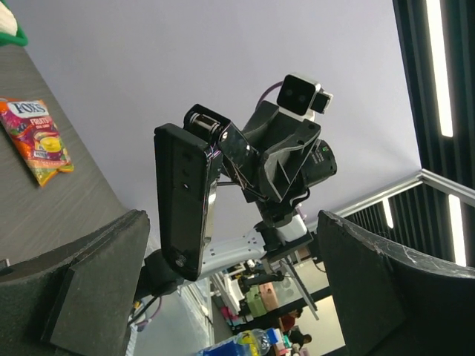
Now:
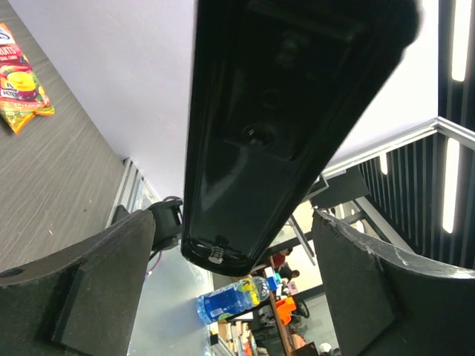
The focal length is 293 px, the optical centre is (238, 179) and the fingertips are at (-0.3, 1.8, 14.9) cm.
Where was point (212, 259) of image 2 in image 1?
[178, 263]
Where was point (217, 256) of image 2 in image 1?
[180, 261]
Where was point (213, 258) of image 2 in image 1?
[178, 262]
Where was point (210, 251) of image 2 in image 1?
[178, 258]
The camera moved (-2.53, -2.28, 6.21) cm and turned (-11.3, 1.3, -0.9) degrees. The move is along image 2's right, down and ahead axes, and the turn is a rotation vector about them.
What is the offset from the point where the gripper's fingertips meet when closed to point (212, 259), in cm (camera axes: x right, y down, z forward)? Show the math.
Match in image 1: (178, 263)
Lens distortion: small
With the camera's turn undone = (178, 263) rotated by (11.3, -1.3, 0.9) degrees = (172, 202)
Parallax in y = 202 - 259 = -57 px
Pixels from centre = 202 - 179 = 23 px
Depth = (focal length · move down - pixels from centre · move ahead) / parallax = (293 · (-2.28) - 23 · 6.21) / (-57) = (-668.04 - 142.83) / (-57) = -810.87 / (-57) = 14.2 cm
Right of the camera = (x - centre x) · depth / focal length = (212 - 238) · 14.2 / 293 = -1.3 cm
Down from the camera = (y - centre y) · depth / focal length = (259 - 179) · 14.2 / 293 = 3.9 cm
Offset = (right, down, depth) - fingertips = (-1.3, 3.9, 14.2) - (-0.3, 1.8, 14.9) = (-1.0, 2.1, -0.7) cm
Would closing now pinch that exact spot? yes
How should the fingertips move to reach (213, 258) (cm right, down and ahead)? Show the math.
Match in image 1: (178, 262)
Lens distortion: small
With the camera's turn undone = (178, 262) rotated by (11.3, -1.3, 0.9) degrees = (172, 201)
Parallax in y = 201 - 258 = -57 px
Pixels from centre = 201 - 179 = 22 px
Depth = (focal length · move down - pixels from centre · move ahead) / parallax = (293 · (-2.28) - 22 · 6.21) / (-57) = (-668.04 - 136.62) / (-57) = -804.66 / (-57) = 14.1 cm
Right of the camera = (x - centre x) · depth / focal length = (213 - 238) · 14.1 / 293 = -1.2 cm
Down from the camera = (y - centre y) · depth / focal length = (258 - 179) · 14.1 / 293 = 3.8 cm
Offset = (right, down, depth) - fingertips = (-1.2, 3.8, 14.1) - (-0.3, 1.8, 14.9) = (-0.9, 2.0, -0.8) cm
Would closing now pinch that exact spot? yes
